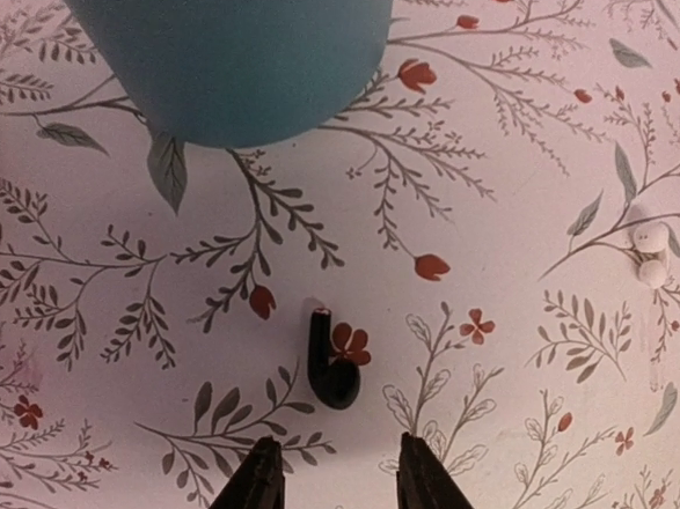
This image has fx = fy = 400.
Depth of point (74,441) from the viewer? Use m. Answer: 0.113 metres
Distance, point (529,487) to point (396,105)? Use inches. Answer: 6.1 inches
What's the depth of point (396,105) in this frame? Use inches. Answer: 5.4 inches
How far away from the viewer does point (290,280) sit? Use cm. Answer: 12.7 centimetres
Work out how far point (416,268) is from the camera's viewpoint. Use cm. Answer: 13.0 centimetres
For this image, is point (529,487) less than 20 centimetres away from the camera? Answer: yes
